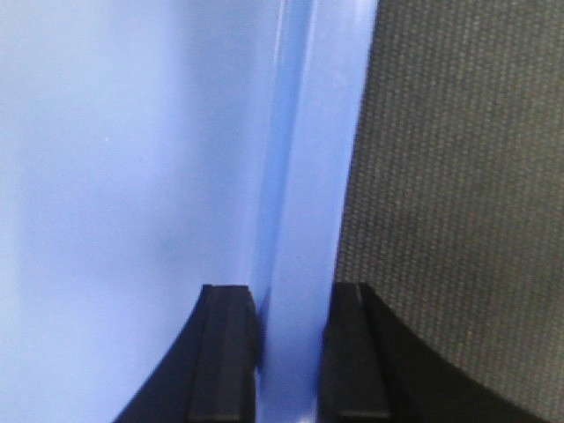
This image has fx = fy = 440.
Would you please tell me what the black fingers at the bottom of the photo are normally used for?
They are normally used for grasping and holding objects.
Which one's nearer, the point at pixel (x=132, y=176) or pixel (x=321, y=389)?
Pixel (x=321, y=389).
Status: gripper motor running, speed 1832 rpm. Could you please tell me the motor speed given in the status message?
The motor speed is 1832 rpm.
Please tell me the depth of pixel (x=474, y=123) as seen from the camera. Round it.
About 0.14 metres.
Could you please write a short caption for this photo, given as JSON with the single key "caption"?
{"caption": "Black gripper fingers at the edge of a smooth light-blue object"}
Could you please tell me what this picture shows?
It is a close-up of a smooth, light-blue object with a raised edge beside a dark, textured surface, with black gripper fingers at the bottom.
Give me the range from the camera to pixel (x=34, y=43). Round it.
About 0.13 metres.
